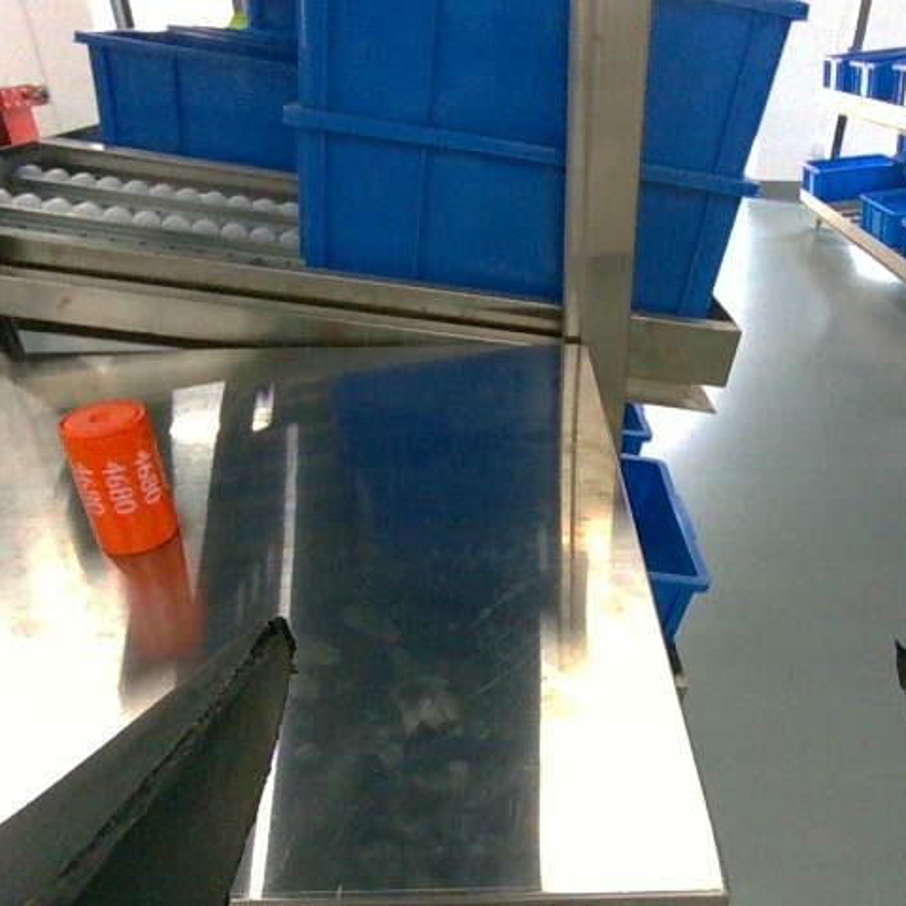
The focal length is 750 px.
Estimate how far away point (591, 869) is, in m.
0.288
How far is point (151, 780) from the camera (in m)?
0.069
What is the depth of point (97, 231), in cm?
92.9
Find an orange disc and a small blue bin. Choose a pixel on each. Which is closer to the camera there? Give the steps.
Orange disc: at (108, 442), depth ≈ 42.3 cm
Small blue bin: at (674, 565), depth ≈ 117.5 cm
Depths: 42.3 < 117.5
Closer to the camera: orange disc
